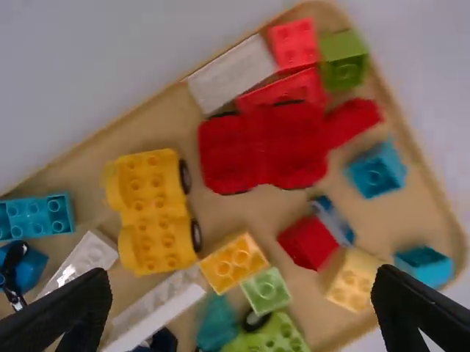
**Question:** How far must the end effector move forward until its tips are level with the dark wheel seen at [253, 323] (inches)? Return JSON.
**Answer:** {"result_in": 3.6}

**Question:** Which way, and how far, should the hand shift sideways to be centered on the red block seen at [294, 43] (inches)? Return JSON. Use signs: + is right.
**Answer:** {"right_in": 1.6}

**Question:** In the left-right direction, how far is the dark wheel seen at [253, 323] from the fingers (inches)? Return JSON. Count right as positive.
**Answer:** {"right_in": 0.4}

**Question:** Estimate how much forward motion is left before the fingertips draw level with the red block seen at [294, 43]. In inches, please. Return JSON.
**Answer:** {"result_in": 6.6}

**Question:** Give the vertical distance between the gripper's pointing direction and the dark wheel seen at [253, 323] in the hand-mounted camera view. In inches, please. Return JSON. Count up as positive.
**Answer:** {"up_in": -5.6}

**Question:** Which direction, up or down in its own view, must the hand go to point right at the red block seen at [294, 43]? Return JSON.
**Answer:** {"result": "up"}

